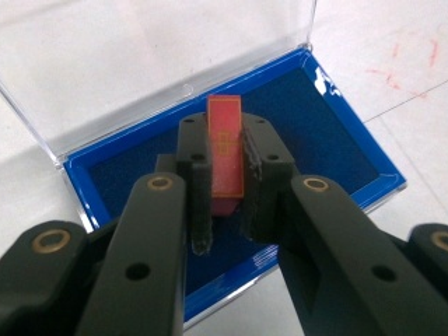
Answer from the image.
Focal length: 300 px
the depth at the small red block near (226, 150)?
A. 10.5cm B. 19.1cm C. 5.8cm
A. 10.5cm
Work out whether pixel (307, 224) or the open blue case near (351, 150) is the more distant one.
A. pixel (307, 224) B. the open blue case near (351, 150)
B. the open blue case near (351, 150)
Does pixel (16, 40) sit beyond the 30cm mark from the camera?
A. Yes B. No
B. No
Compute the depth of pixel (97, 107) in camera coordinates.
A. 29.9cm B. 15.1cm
B. 15.1cm
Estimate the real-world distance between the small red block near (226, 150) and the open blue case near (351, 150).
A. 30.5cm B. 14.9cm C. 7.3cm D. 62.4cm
C. 7.3cm
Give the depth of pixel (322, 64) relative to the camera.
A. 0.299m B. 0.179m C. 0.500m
B. 0.179m
